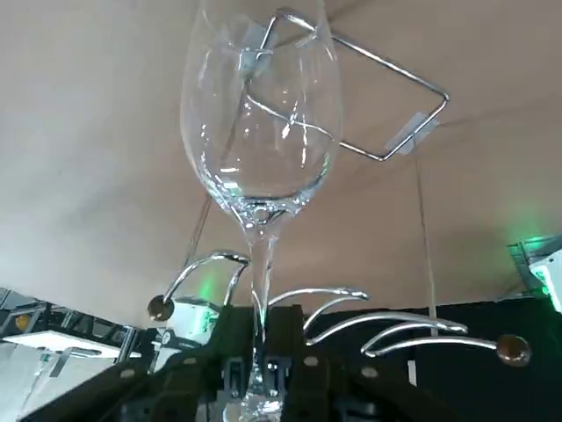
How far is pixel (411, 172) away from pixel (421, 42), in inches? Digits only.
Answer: 7.2
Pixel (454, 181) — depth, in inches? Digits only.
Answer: 18.0
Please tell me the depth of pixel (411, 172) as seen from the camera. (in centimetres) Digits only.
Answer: 45.2
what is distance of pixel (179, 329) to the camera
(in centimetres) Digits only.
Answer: 104.3
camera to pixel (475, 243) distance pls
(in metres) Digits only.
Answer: 0.577
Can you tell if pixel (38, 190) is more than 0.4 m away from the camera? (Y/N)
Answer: Y
